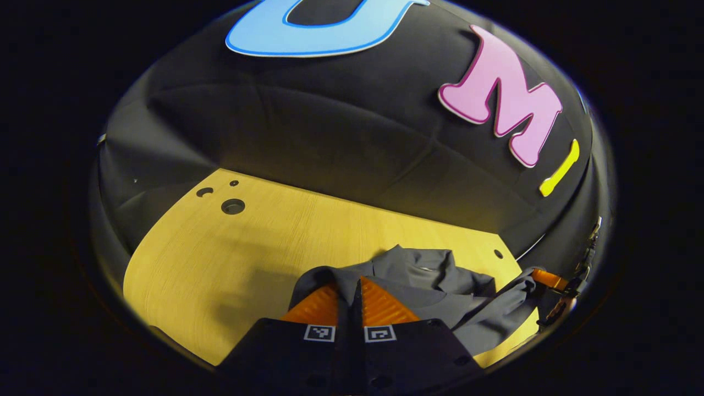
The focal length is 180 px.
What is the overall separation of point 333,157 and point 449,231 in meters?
0.421

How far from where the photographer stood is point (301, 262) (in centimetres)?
26.9

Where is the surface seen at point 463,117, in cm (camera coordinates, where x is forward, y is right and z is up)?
(23.7, 20.2, 17.4)

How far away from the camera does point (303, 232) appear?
0.327 m

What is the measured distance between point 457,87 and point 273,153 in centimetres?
39.2

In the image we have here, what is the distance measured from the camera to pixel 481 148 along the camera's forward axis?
0.280 meters

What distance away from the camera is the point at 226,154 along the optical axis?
1.119 feet

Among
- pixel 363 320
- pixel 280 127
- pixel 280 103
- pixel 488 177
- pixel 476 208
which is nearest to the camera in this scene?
pixel 363 320

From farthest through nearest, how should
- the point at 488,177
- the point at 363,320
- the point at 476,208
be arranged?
the point at 476,208, the point at 488,177, the point at 363,320

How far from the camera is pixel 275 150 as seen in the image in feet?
1.096

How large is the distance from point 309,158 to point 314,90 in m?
0.158

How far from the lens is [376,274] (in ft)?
0.960

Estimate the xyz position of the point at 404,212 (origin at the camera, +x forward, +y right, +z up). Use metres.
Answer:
(0.471, 0.146, -0.034)

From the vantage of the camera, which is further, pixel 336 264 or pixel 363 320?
pixel 336 264

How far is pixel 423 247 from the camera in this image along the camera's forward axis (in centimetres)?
39.2

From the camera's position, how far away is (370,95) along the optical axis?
23.5 centimetres

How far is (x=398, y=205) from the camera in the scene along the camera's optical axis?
1.468 ft

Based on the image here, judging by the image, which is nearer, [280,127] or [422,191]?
[280,127]

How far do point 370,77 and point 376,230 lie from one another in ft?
1.150

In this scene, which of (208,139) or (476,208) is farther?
(476,208)

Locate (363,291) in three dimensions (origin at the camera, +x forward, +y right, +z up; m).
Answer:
(0.108, 0.008, -0.071)

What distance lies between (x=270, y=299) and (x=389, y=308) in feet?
0.646

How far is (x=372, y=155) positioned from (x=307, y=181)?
172 millimetres
